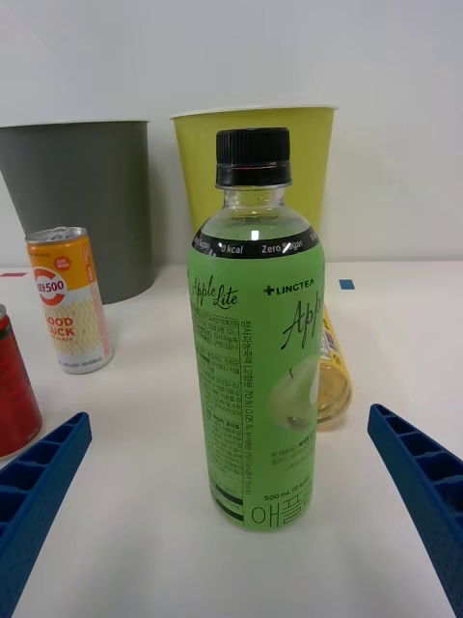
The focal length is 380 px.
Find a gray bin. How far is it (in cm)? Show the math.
Location: (89, 202)
Edge pixels: (18, 217), (149, 209)
Apparent size = sqrt((149 - 18)^2 + (217 - 209)^2) = 131 px
Physical size ≈ 16.7 cm
Distance from the camera = focal length * physical size / apparent size = 380 * 16.7 / 131 = 48.4 cm
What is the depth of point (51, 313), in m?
0.339
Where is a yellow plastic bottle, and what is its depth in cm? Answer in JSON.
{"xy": [336, 376], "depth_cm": 26.3}
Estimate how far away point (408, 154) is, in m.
0.553
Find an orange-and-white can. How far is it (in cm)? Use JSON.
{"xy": [68, 300], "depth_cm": 33.3}
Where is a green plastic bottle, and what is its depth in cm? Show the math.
Location: (258, 338)
Edge pixels: (193, 329), (321, 329)
Apparent size = 321 - 193 = 128 px
Physical size ≈ 5.9 cm
Distance from the camera = focal length * physical size / apparent size = 380 * 5.9 / 128 = 17.5 cm
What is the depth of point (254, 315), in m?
0.155
